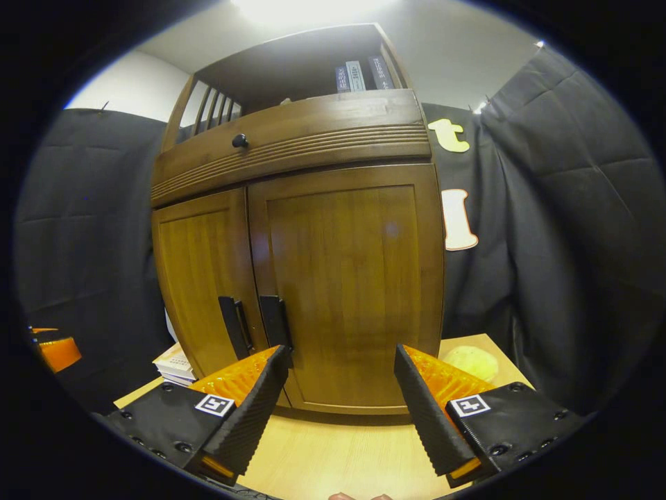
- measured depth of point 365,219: 28.4 centimeters
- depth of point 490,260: 82.2 centimeters
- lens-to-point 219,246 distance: 33.9 centimeters
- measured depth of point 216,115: 53.9 centimeters
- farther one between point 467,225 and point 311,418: point 467,225
